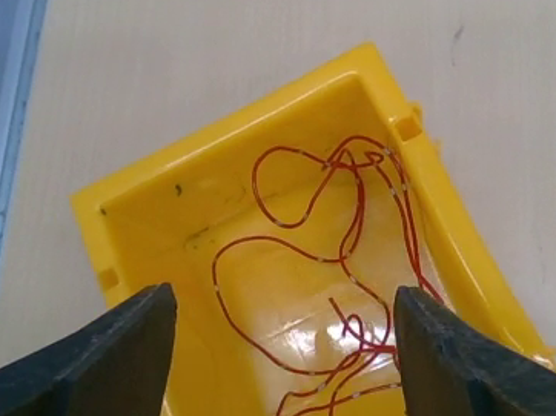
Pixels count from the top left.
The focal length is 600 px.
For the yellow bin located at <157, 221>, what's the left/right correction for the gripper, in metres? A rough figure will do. Left 0.05 m
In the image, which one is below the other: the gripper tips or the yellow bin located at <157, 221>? The gripper tips
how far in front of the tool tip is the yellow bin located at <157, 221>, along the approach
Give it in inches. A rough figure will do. 3 in
